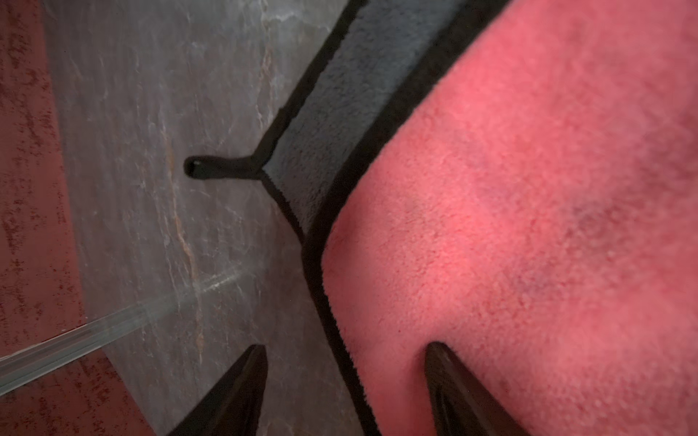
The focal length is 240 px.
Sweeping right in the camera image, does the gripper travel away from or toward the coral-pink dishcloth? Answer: toward
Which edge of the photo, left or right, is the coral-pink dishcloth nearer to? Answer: right
